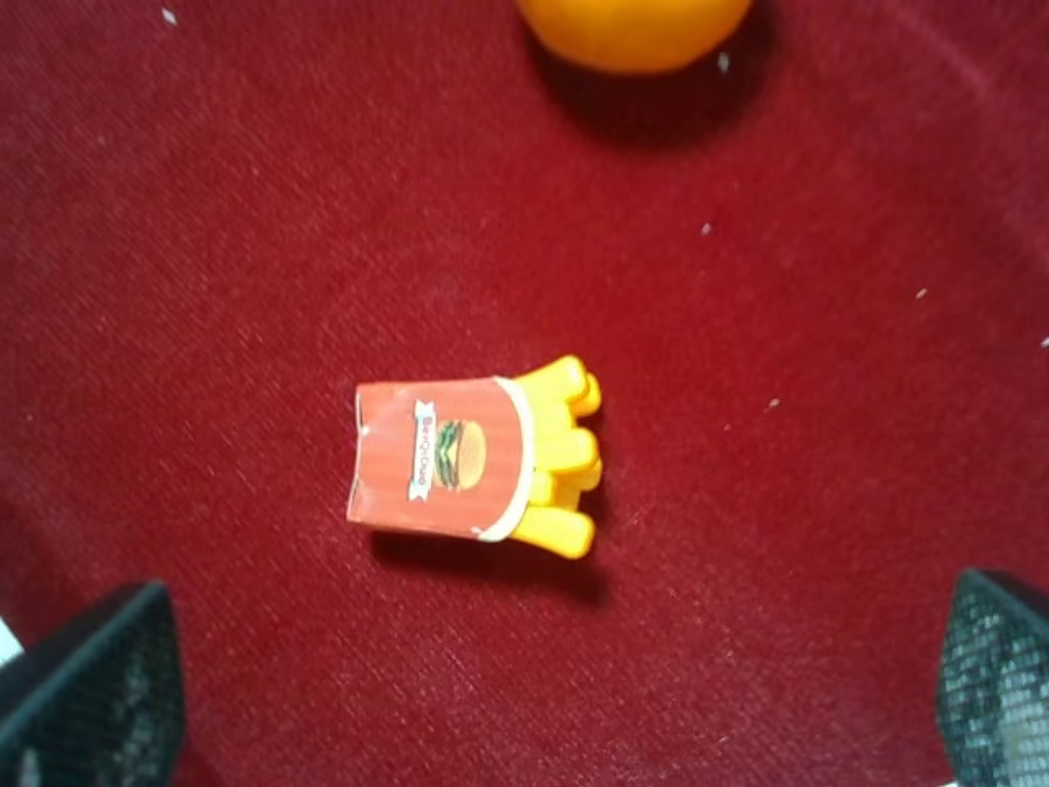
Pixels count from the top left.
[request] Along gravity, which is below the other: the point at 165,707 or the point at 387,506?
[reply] the point at 387,506
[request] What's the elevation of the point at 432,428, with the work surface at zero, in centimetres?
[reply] about 3.0 centimetres
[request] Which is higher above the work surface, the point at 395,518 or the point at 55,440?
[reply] the point at 395,518
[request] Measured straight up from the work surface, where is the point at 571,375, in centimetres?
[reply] about 3.3 centimetres
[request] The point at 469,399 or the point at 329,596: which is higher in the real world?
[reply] the point at 469,399
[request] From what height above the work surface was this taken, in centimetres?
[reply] about 28.2 centimetres
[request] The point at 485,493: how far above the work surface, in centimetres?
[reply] about 3.2 centimetres
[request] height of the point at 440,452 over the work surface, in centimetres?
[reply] about 3.0 centimetres
